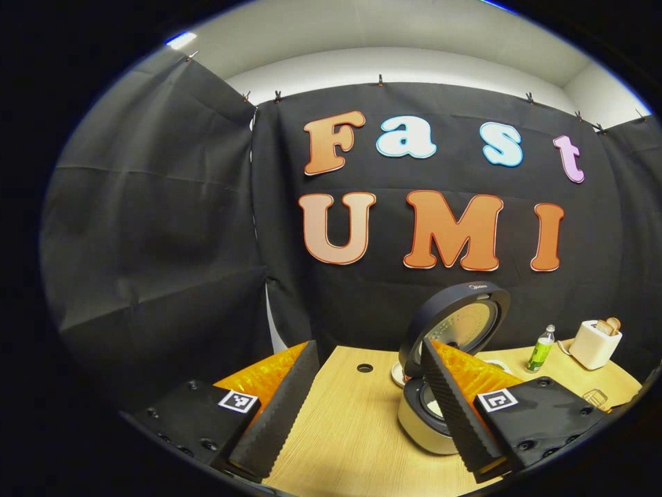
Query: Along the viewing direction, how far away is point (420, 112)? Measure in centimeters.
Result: 71.2 centimetres, roughly.
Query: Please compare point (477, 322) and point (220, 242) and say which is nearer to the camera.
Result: Point (477, 322), by the look of it.
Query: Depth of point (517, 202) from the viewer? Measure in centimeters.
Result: The camera is 60.1 centimetres from point (517, 202).
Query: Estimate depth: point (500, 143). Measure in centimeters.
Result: Estimated at 59.6 centimetres.
